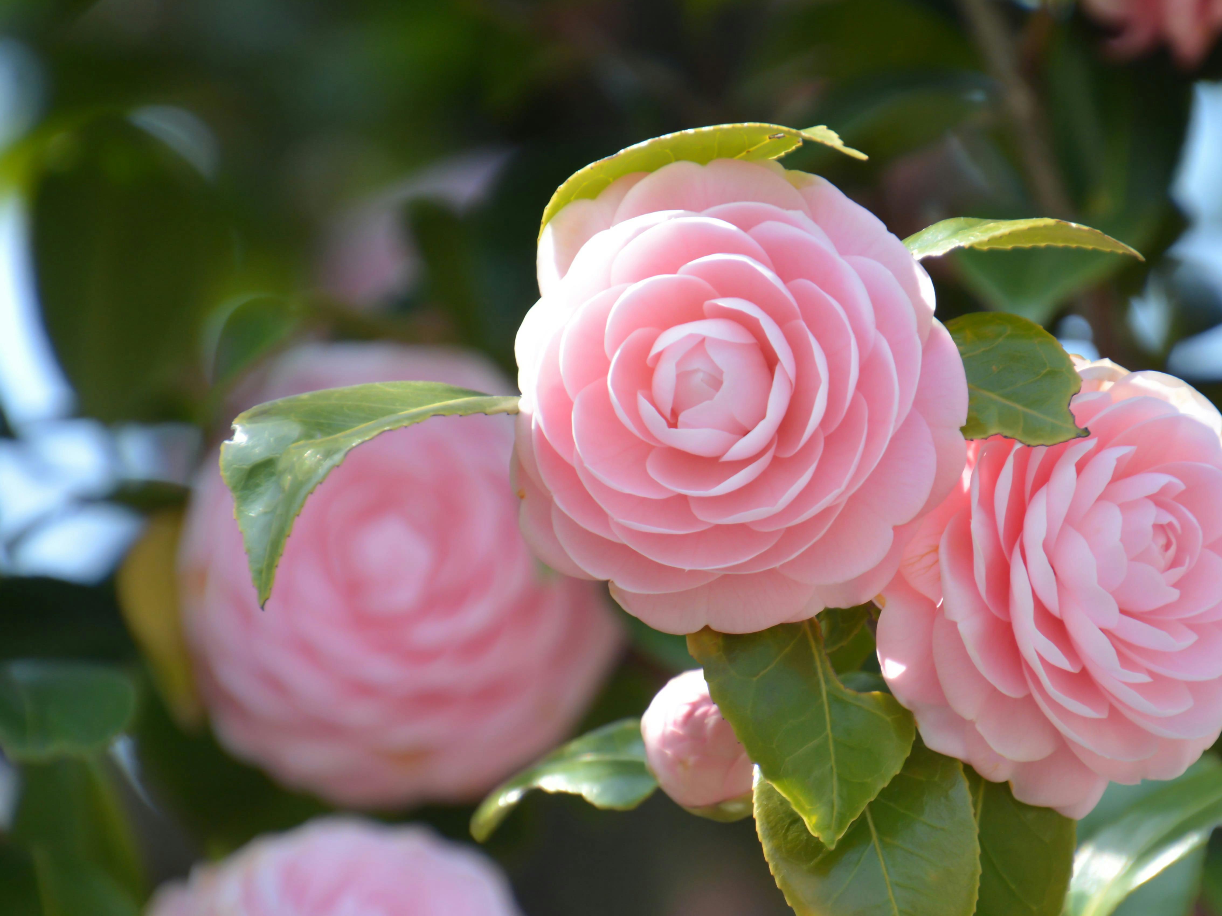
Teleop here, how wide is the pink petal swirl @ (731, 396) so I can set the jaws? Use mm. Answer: Around 78 millimeters, I'd say.
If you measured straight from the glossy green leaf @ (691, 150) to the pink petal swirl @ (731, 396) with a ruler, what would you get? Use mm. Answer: Estimated: 47 millimeters.
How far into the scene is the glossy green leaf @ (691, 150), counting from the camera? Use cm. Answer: About 34.3 centimeters.
